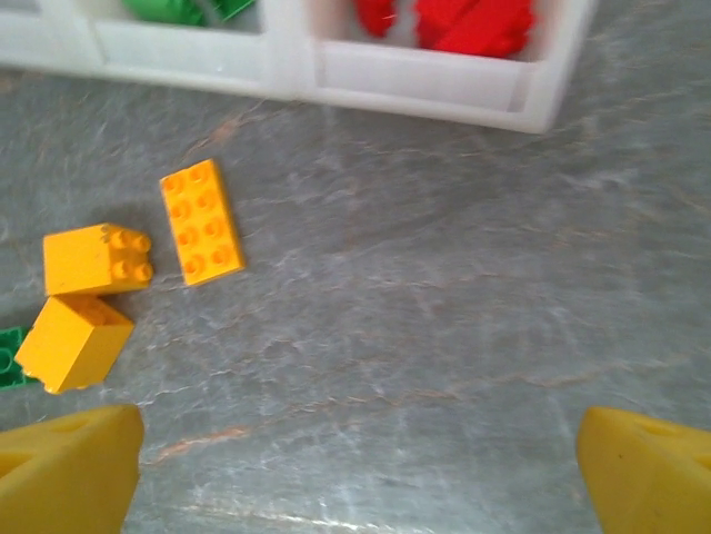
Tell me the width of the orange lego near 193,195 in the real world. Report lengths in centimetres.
About 3.3 centimetres across.

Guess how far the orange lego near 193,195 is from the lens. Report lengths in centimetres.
It's about 23.8 centimetres away.

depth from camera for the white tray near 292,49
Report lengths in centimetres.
19.4 centimetres or so.

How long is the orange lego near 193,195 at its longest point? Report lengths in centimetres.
Approximately 6.3 centimetres.

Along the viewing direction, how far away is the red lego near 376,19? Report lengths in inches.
The red lego near 376,19 sits about 8.7 inches away.

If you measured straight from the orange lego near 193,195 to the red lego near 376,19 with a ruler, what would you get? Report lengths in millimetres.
Around 133 millimetres, point to point.

